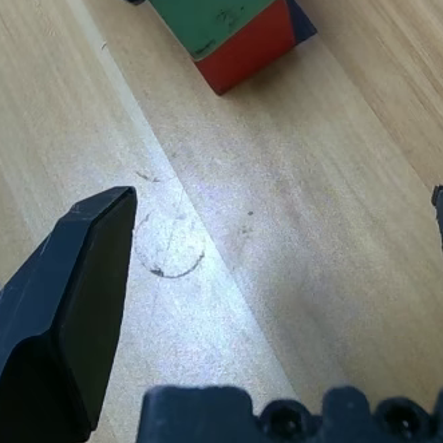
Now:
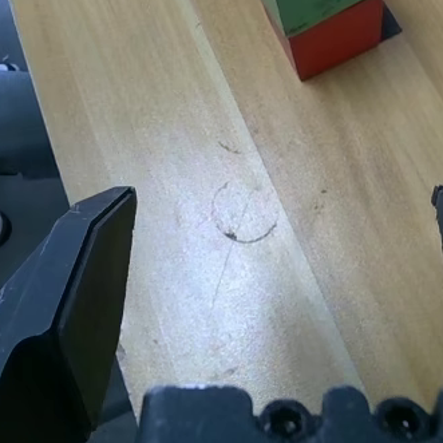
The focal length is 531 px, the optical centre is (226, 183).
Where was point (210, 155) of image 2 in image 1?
hidden
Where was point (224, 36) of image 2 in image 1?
[131, 56]
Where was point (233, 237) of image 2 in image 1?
[160, 273]
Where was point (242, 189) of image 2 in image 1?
[165, 220]
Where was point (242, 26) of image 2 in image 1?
[150, 42]
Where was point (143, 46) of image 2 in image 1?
[48, 74]
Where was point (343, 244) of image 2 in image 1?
[276, 268]
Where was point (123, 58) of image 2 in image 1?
[27, 90]
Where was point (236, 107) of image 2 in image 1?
[150, 131]
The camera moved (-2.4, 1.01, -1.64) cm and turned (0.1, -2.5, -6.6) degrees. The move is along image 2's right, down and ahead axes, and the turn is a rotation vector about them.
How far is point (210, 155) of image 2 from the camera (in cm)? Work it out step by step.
Match in image 1: hidden, so can't triangulate
Depth ~ 23.8 cm
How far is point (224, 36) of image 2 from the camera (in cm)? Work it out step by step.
Match in image 1: (131, 56)
Lens distortion: small
With the camera's turn undone = (131, 56) rotated by (-0.1, 2.5, 6.6) degrees = (170, 49)
Disparity in x = 170 - 224 = -54 px
Pixels from centre = 170 - 226 = -56 px
Depth = (focal length * move right - pixels from centre * move ahead) / disparity = (531 * (-2.4) - (-56) * (-1.64)) / (-54) = (-1274.4 - 91.84) / (-54) = -1366.24 / (-54) = 25.3 cm
